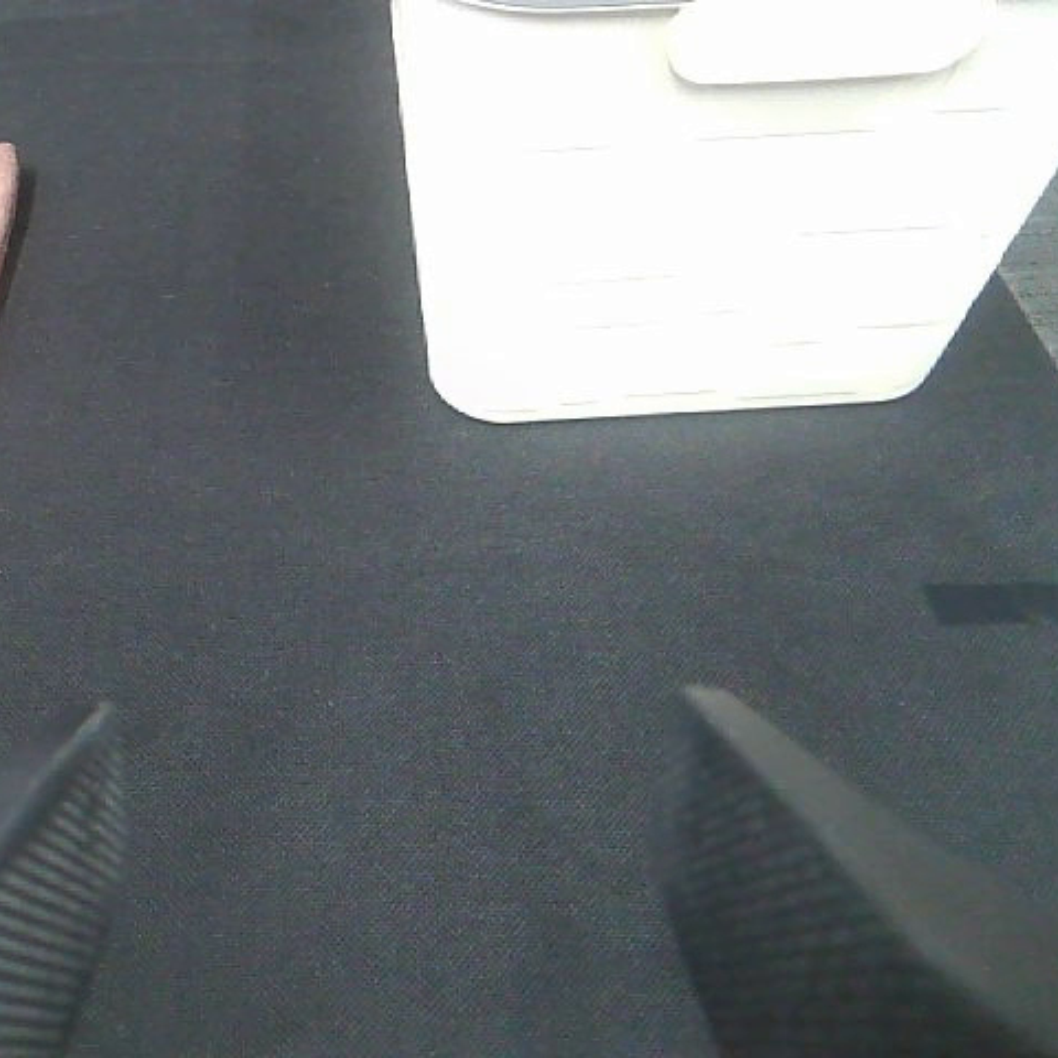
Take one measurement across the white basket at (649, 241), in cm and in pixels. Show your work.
Actual size ≈ 20.7 cm
Opposite edges: (413, 210), (1030, 210)
Size in the image = 1030 − 413 = 617 px
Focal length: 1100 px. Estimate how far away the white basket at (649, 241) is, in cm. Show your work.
Depth = focal length × actual size ÷ size in the image = 1100 × 20.7 ÷ 617 = 36.9 cm
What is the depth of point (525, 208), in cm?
36.6
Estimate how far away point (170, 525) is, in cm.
44.5
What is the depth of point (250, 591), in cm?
42.4
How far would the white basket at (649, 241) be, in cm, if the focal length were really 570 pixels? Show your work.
Depth = focal length × actual size ÷ size in the image = 570 × 20.7 ÷ 617 = 19.1 cm
